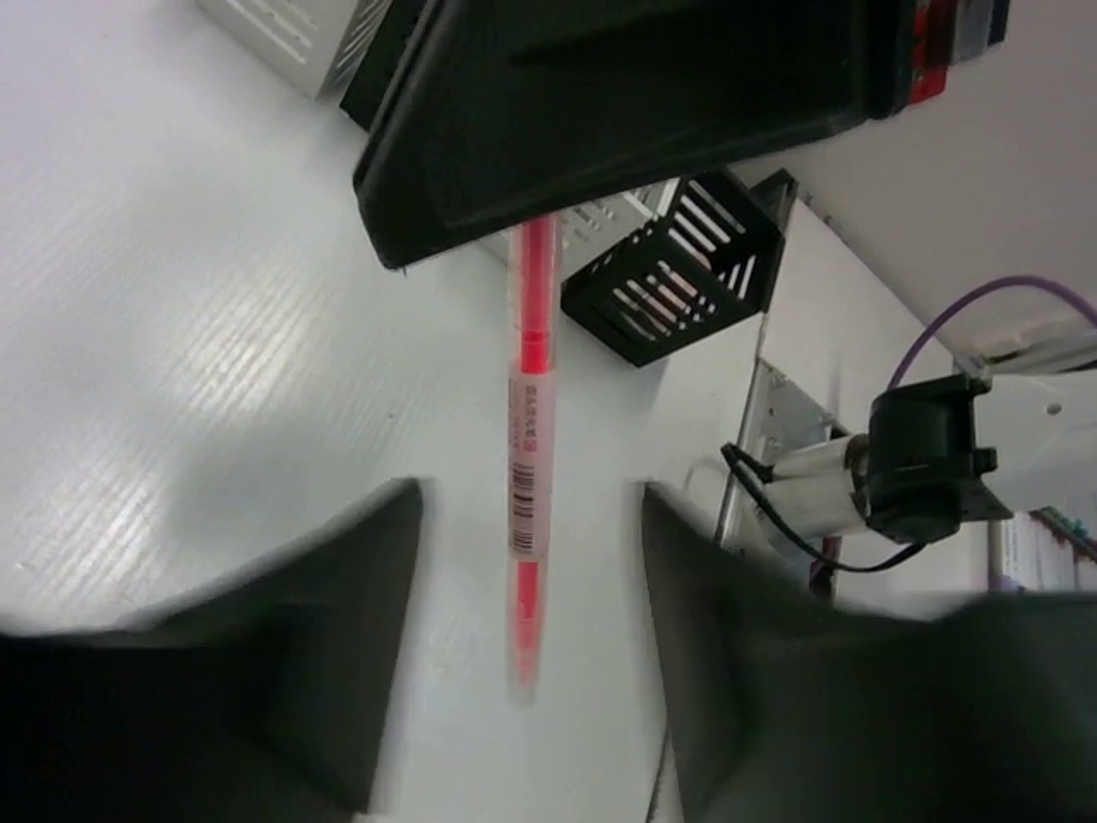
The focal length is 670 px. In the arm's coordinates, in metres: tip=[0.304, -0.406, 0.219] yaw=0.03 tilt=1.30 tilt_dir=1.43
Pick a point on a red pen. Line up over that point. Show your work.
Red pen: at (535, 240)
Going straight down, the gripper lands at: (308, 594)
Offset right in the picture ≈ -0.022 m (measured in the arm's xy plane; from this camera angle, the point appears right of the landing spot)
Offset up in the picture ≈ 0.034 m
Picture right, in the arm's axes = (cos(yaw), sin(yaw)) = (cos(0.03), sin(0.03)) = (1.000, 0.030)
Picture up, in the arm's axes = (-sin(yaw), cos(yaw)) = (-0.030, 1.000)
Move = offset right × picture right + offset up × picture up = -0.022 × (1.000, 0.030) + 0.034 × (-0.030, 1.000) = (-0.023, 0.033) m
Goal = tip + move = (0.304, -0.406) + (-0.023, 0.033) = (0.281, -0.373) m
Distance to move = √((-0.023)² + 0.033²) = 0.040 m
Lined up before moving (within 0.02 m)? 0.040 ≥ 0.02, so no
